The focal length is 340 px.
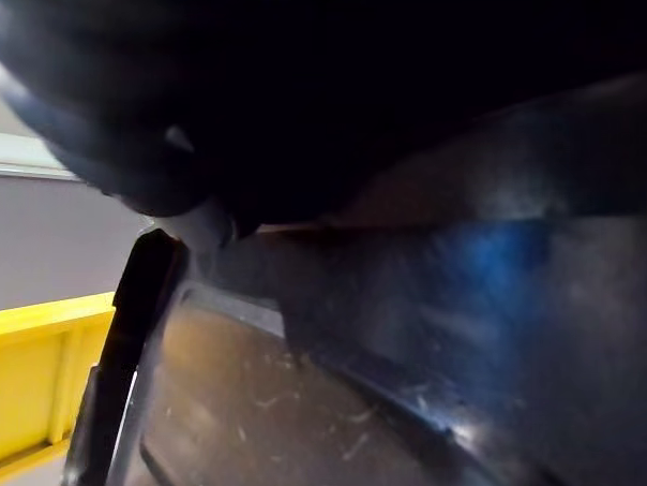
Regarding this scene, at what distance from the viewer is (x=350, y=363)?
0.103 metres

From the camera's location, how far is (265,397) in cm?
12.5

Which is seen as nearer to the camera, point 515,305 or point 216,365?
point 515,305

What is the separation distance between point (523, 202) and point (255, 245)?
9.5 centimetres

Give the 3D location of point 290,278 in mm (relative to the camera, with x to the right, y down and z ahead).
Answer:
(-12, 13, 123)

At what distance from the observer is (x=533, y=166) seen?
7.8 cm

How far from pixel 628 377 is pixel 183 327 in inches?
6.70

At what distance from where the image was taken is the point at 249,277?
5.55 inches

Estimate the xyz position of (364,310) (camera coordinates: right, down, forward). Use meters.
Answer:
(0.012, 0.021, 0.102)

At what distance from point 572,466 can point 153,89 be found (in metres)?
0.110

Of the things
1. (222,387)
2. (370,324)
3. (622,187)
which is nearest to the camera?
(622,187)

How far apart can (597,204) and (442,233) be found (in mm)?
30

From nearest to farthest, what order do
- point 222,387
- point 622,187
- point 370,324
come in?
point 622,187 < point 370,324 < point 222,387

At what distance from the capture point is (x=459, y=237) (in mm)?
85

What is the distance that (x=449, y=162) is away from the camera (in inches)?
3.45

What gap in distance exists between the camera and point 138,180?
0.268 feet

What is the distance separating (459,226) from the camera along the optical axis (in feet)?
0.281

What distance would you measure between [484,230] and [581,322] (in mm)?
27

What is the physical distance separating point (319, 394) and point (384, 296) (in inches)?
1.59

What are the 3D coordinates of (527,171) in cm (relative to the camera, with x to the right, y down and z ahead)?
(4.5, -1.6, 7.9)

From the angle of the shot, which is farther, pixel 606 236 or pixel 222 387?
pixel 222 387

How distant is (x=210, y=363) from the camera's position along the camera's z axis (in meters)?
0.151

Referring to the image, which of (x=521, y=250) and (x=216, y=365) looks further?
(x=216, y=365)
